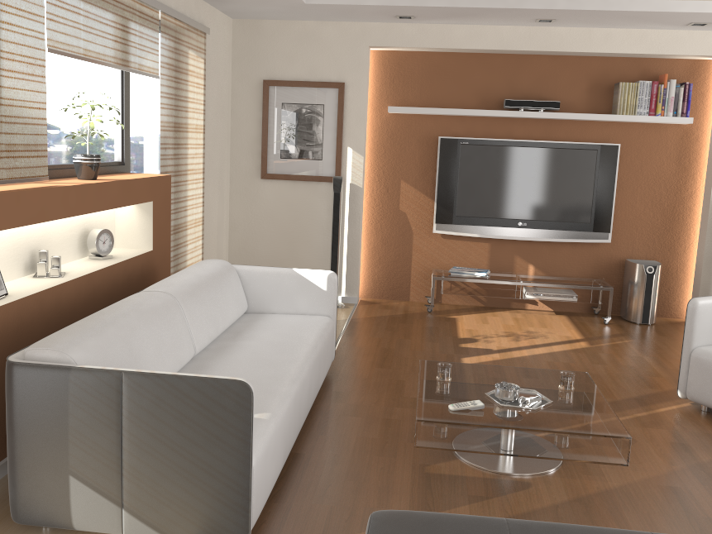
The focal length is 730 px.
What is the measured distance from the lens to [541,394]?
3.54 meters

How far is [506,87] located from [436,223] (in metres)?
1.37

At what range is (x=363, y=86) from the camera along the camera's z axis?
6465mm

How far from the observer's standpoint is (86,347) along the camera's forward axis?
2694mm

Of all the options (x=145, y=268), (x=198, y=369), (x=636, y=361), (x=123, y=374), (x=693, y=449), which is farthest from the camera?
(x=636, y=361)

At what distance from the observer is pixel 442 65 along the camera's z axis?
260 inches

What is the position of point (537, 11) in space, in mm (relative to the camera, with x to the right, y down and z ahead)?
(1381, -1946, 5586)

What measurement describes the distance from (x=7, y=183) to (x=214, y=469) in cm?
161

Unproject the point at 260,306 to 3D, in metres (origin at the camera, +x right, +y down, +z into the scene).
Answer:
(-0.61, 0.25, 4.68)

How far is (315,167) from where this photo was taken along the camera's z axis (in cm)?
662

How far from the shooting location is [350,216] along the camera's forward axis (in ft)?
21.9

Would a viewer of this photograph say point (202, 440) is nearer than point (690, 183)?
Yes

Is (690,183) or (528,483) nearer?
(528,483)

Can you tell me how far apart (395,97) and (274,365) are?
3.82 m

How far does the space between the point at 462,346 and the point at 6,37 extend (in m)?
3.66

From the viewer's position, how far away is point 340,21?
640cm

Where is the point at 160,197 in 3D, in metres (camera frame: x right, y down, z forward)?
(-1.28, -0.45, 4.76)

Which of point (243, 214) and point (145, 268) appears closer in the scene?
point (145, 268)

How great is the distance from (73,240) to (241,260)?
2.75m

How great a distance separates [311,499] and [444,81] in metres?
4.56

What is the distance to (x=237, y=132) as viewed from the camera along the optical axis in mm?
6651

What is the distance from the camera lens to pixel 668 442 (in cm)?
383

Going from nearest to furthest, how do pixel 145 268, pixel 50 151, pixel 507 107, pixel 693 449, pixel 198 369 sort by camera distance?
pixel 198 369
pixel 693 449
pixel 50 151
pixel 145 268
pixel 507 107
